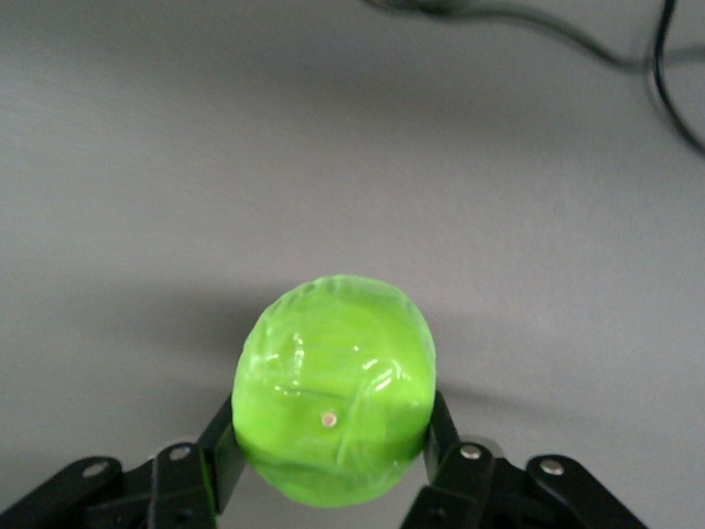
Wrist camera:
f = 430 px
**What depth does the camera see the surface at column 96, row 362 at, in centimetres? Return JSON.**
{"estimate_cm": 24}

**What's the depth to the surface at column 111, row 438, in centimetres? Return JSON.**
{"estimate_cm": 24}

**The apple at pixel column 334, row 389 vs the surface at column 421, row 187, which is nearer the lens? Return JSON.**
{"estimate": "apple at pixel column 334, row 389"}

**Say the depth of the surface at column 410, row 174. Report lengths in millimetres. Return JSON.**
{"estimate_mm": 234}

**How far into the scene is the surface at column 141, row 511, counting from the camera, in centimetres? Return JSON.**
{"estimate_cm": 10}

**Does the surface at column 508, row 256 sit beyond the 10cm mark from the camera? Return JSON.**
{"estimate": true}

